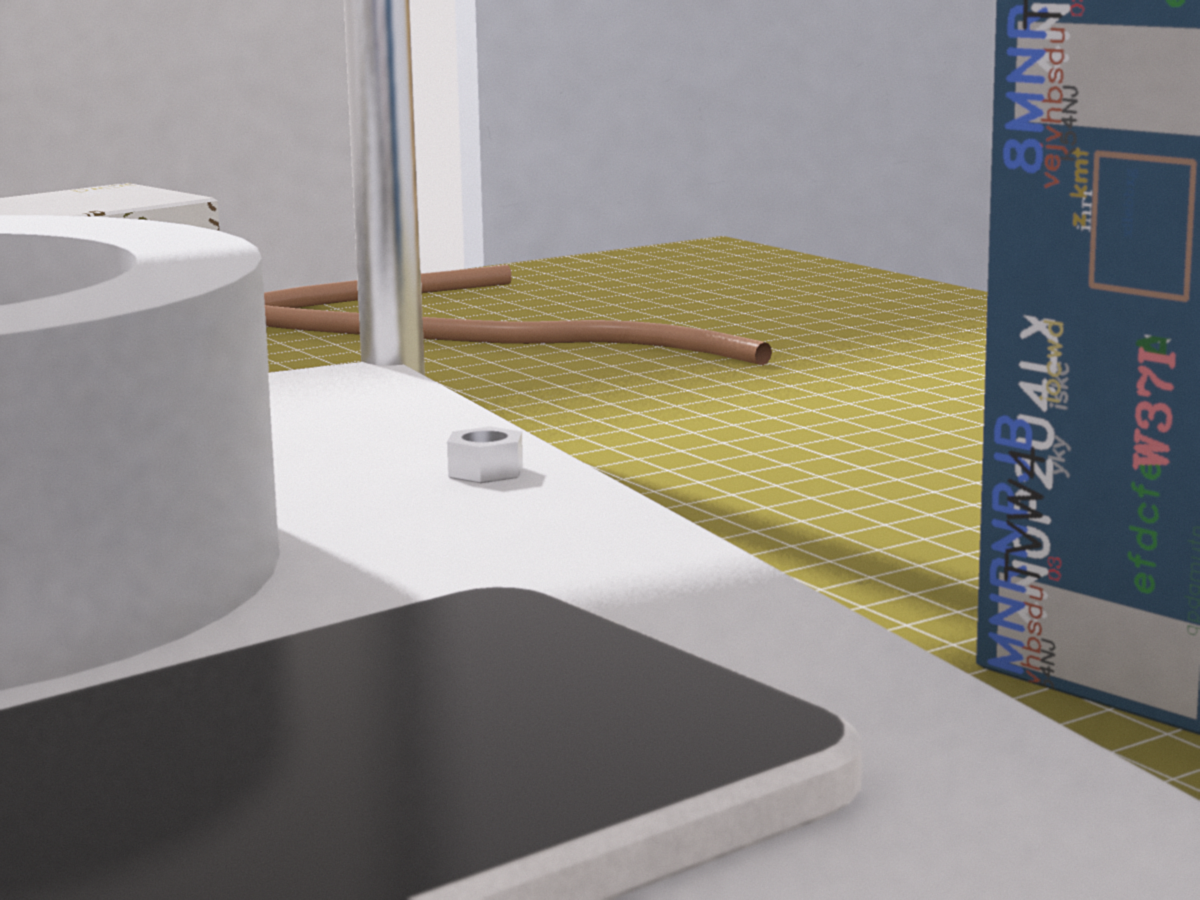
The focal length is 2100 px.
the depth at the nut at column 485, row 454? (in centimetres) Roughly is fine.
37

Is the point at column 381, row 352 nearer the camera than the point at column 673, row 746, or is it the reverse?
point at column 673, row 746

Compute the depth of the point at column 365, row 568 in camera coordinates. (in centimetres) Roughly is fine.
33

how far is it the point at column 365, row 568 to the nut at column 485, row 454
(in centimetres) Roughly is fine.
5

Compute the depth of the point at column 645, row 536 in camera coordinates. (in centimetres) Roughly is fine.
34

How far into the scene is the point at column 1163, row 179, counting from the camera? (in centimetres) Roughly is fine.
28

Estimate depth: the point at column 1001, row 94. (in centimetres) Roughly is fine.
30

